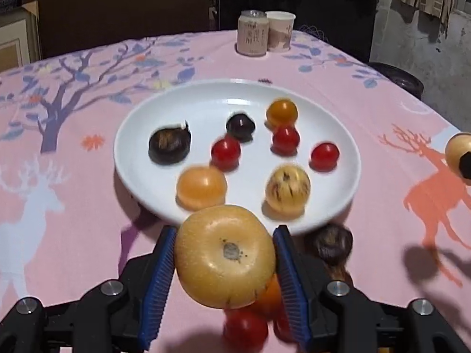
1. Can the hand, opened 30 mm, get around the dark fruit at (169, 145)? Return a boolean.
false
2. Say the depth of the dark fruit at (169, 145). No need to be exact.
292 mm
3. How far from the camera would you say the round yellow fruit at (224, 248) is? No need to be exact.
105 mm
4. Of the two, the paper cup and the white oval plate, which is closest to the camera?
the white oval plate
